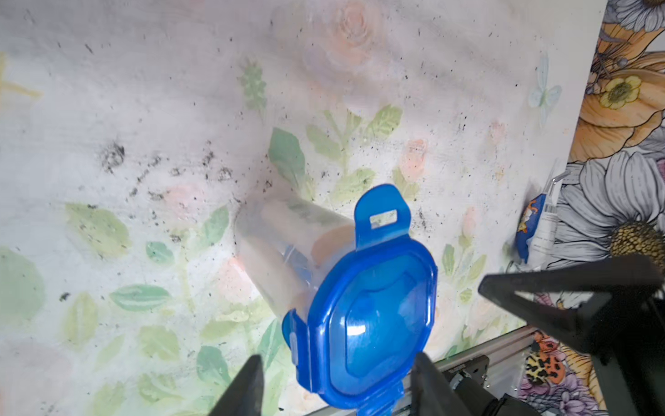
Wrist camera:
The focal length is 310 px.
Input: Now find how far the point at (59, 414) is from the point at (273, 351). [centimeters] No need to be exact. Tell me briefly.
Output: The straight-line distance between the point at (273, 351) and the point at (59, 414) is 15 cm.
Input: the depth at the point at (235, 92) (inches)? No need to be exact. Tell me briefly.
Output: The point at (235, 92) appears at a camera distance of 9 in.
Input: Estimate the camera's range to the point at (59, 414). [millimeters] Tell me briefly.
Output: Seen from the camera, the point at (59, 414) lies at a depth of 214 mm.
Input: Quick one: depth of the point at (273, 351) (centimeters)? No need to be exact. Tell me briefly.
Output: Seen from the camera, the point at (273, 351) lies at a depth of 30 cm.
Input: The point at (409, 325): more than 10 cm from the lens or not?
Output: Yes
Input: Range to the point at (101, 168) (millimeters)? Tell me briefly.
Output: In this image, the depth of the point at (101, 168) is roughly 197 mm.
